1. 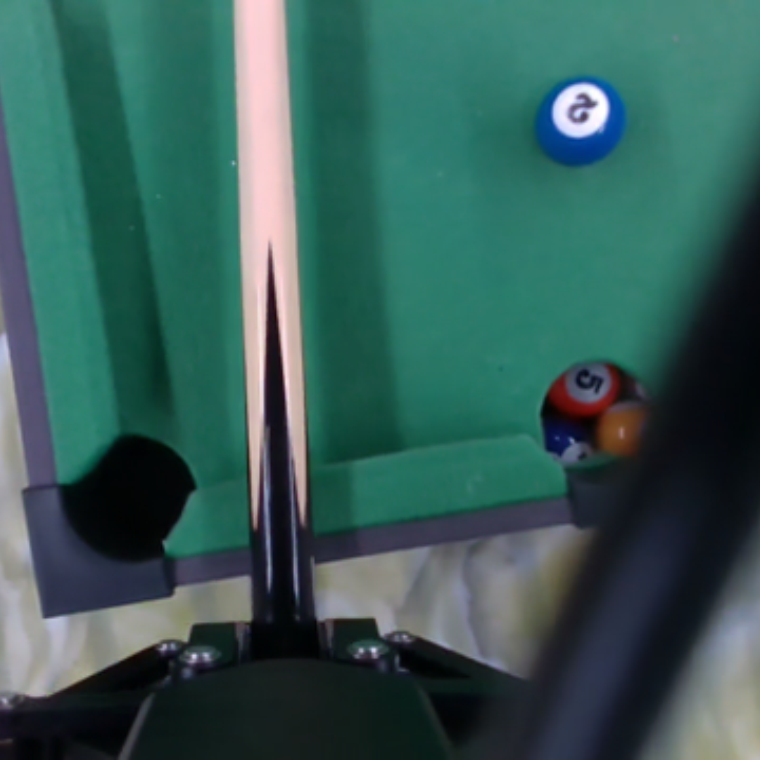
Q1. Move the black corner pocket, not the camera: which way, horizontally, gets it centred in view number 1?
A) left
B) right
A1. B) right

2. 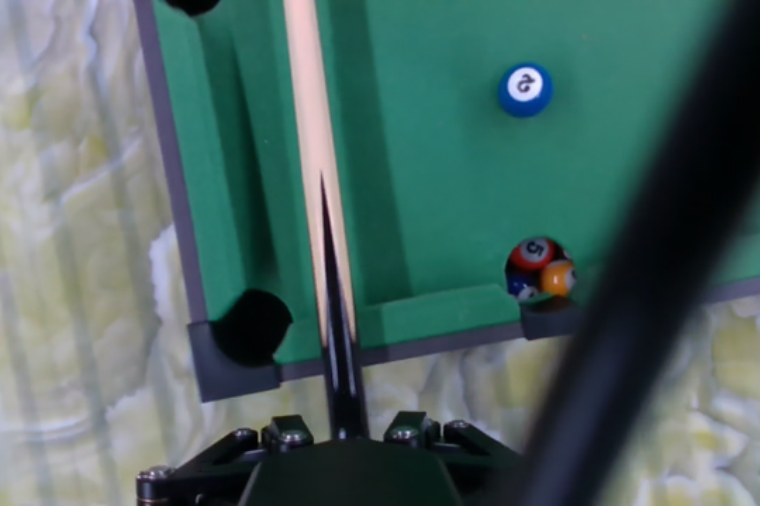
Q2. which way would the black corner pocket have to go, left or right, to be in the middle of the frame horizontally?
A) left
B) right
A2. B) right

